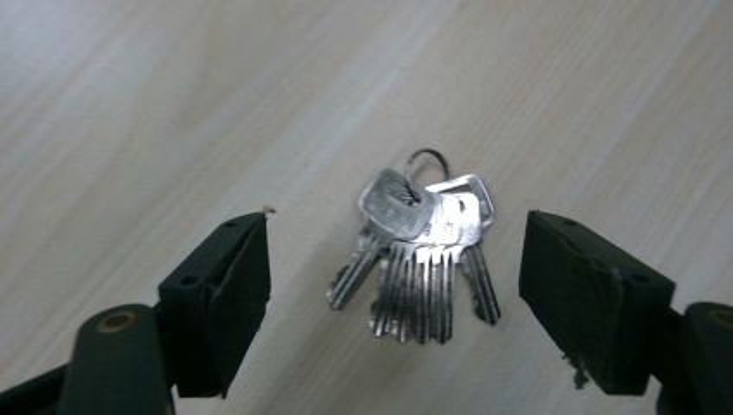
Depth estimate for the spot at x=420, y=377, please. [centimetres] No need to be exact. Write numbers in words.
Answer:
Thirteen centimetres.
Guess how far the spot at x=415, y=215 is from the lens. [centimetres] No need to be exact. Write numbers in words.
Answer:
Fourteen centimetres.
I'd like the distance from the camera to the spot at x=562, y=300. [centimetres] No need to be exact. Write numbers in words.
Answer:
Eight centimetres.
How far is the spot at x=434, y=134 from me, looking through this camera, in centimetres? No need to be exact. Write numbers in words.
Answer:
Fourteen centimetres.
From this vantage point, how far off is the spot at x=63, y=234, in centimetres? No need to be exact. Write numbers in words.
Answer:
Fourteen centimetres.
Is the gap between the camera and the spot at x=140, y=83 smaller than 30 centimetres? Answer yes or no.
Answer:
Yes.
